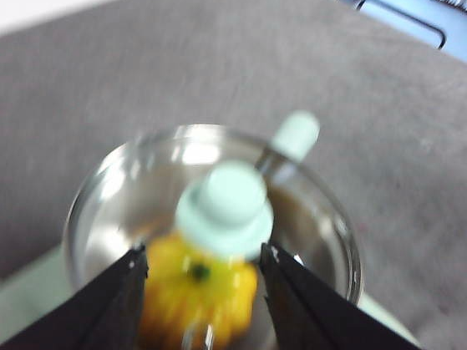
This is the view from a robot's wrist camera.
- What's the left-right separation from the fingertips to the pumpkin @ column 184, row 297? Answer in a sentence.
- It comes to 1.3cm left.
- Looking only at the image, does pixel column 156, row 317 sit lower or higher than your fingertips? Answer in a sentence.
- In the image, pixel column 156, row 317 appears lower than the fingertips.
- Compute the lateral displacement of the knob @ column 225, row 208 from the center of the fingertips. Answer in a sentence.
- My estimate is 0.8cm right.
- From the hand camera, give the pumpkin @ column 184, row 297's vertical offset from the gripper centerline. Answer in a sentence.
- Offset is 6.8cm down.
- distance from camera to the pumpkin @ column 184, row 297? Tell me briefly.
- Around 20.3cm.
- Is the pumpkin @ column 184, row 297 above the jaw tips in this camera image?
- No.
